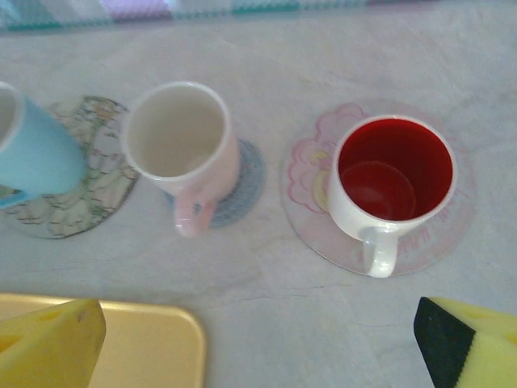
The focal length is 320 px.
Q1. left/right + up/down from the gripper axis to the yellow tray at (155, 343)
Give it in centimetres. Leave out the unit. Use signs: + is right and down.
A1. [-9.1, 17.3]

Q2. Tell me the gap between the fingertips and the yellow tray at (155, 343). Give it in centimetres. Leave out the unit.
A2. 23.3

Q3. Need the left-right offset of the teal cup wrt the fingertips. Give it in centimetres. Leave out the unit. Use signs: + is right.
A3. -19.6

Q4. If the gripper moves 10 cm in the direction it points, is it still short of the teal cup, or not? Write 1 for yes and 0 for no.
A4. 1

